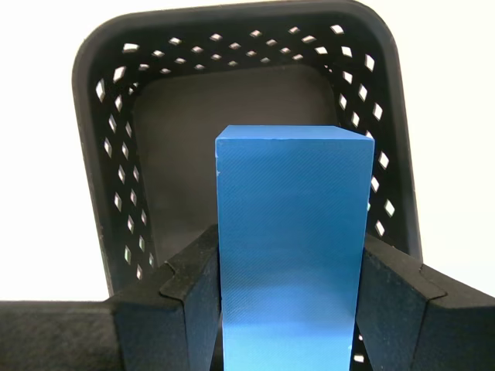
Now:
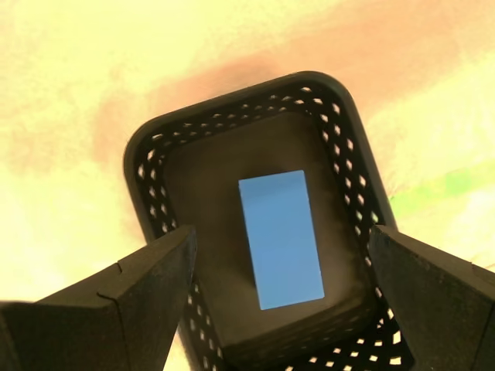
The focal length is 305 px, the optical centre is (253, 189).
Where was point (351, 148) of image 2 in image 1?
[378, 117]
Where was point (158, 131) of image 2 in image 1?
[135, 39]
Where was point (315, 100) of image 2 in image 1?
[343, 49]
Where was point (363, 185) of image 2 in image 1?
[384, 165]
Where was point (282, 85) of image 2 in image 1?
[311, 12]
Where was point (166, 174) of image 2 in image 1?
[136, 109]
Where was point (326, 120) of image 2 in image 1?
[349, 80]
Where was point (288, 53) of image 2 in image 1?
out of view
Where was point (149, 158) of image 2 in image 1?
[116, 78]
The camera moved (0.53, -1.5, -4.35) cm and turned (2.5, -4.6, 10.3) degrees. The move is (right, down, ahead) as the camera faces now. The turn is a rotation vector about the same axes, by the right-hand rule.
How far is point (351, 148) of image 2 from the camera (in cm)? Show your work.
In image 1: (378, 117)
Lens distortion: small
Without the rotation = (378, 117) rotated by (-2.5, 4.6, -10.3) degrees = (392, 105)
Disparity in y = 105 - 148 = -43 px
Pixels from centre = 105 - 189 = -84 px
Depth = (focal length × move down - pixels from centre × move ahead) / disparity = (305 × (-1.5) - (-84) × (-4.35)) / (-43) = (-457.5 - 365.4) / (-43) = -822.9 / (-43) = 19.1 cm
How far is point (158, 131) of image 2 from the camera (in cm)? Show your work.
In image 1: (135, 39)
Lens distortion: small
Without the rotation = (135, 39) rotated by (-2.5, 4.6, -10.3) degrees = (142, 79)
Disparity in y = 79 - 131 = -52 px
Pixels from centre = 79 - 189 = -110 px
Depth = (focal length × move down - pixels from centre × move ahead) / disparity = (305 × (-1.5) - (-110) × (-4.35)) / (-52) = (-457.5 - 478.5) / (-52) = -936 / (-52) = 18.0 cm
